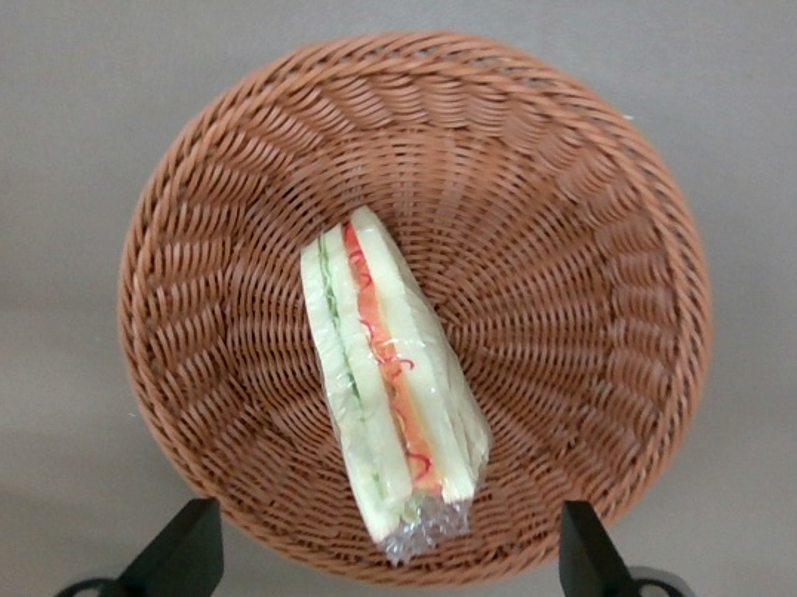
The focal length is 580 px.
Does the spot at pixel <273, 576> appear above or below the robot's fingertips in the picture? below
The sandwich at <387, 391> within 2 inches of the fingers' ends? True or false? false
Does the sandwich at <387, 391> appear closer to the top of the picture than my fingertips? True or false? true
